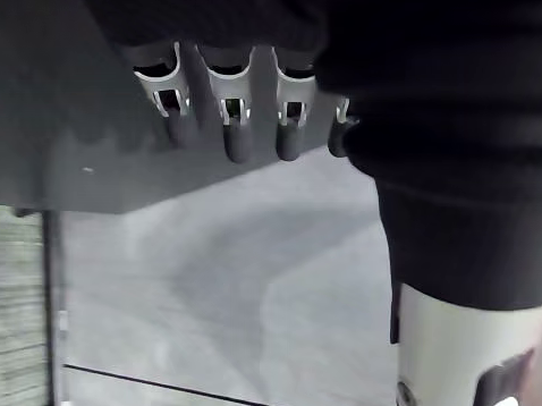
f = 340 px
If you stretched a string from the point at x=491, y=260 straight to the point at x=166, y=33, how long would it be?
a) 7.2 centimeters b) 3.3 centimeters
a
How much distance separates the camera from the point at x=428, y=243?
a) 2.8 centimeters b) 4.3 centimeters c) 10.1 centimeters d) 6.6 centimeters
d
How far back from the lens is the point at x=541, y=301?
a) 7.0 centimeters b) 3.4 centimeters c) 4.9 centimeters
a
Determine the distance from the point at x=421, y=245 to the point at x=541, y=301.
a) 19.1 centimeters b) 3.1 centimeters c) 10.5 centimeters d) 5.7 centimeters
b
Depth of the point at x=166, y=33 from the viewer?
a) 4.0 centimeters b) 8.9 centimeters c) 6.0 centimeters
c
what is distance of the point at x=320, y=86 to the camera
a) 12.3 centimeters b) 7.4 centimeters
b
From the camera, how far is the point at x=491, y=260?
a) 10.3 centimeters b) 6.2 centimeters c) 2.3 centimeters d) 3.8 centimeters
b
